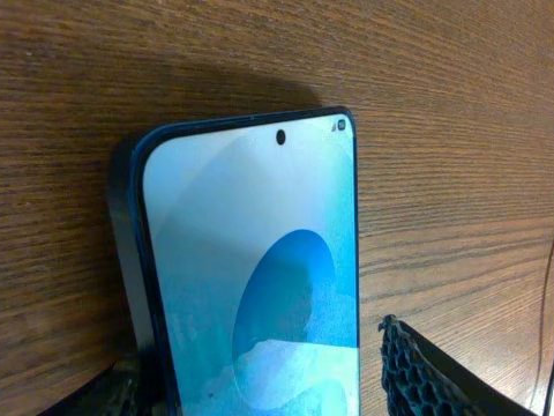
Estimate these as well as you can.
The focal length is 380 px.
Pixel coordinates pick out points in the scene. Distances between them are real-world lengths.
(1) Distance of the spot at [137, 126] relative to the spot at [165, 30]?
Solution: 22 millimeters
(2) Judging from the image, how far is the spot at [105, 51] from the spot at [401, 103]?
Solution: 95 millimeters
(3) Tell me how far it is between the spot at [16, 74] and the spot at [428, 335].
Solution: 175 millimeters
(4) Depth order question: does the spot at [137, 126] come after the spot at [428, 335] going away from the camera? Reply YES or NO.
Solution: NO
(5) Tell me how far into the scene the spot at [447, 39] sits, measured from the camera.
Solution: 139 millimeters
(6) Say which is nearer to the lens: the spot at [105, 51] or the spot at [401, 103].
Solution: the spot at [105, 51]
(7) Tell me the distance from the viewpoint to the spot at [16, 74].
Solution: 70 millimeters
